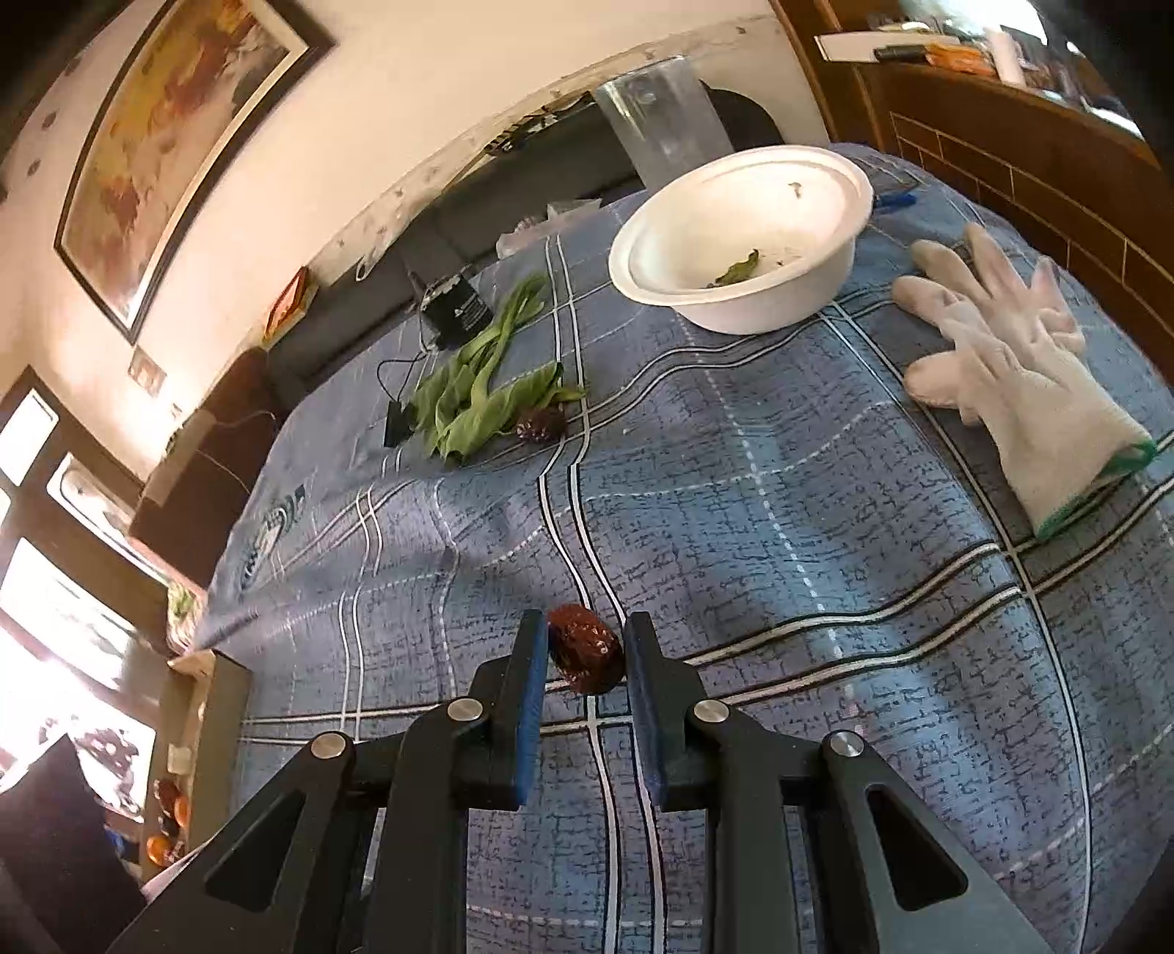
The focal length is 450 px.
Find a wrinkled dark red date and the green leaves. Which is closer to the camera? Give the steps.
Wrinkled dark red date: pixel (583, 657), depth ≈ 12.2 cm
Green leaves: pixel (476, 381), depth ≈ 31.4 cm
Depths: 12.2 < 31.4
Closer to the camera: wrinkled dark red date
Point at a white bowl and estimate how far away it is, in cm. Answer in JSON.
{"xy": [742, 236], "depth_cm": 22.7}
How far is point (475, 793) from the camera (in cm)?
6.4
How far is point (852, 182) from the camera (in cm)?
14.4
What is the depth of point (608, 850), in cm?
11.2
